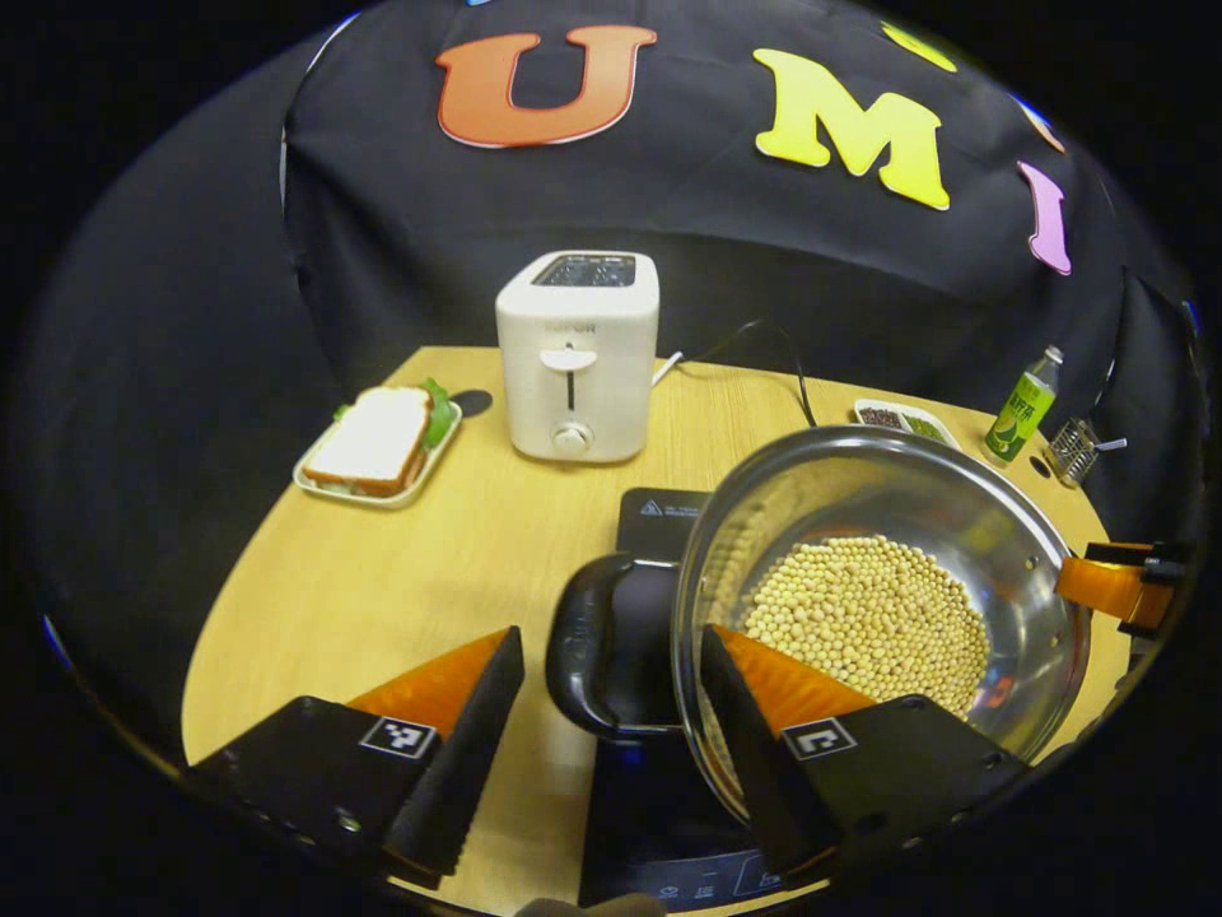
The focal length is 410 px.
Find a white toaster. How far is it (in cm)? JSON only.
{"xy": [578, 303], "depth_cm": 24.5}
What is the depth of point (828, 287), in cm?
47.1
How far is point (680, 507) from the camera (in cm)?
25.3
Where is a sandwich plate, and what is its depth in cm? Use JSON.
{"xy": [402, 498], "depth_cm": 27.1}
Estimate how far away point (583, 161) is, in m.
0.364
